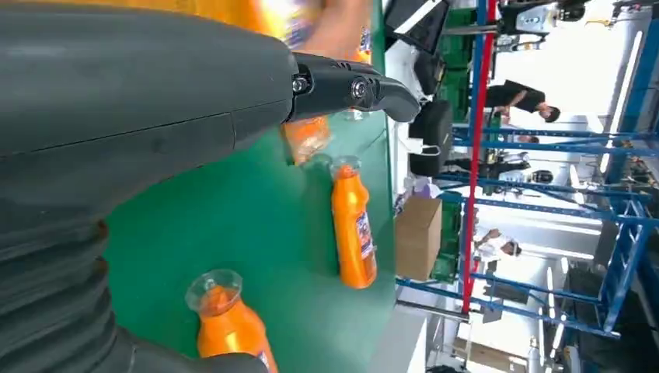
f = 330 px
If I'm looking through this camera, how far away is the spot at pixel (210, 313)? 14.5 inches
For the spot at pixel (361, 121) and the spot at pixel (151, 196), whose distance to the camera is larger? the spot at pixel (361, 121)
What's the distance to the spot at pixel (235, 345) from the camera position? 14.8 inches
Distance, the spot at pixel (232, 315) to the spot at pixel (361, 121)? 20.2 inches
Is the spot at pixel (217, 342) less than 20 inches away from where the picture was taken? yes
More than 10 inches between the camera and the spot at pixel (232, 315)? yes
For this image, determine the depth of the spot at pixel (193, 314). 15.6 inches
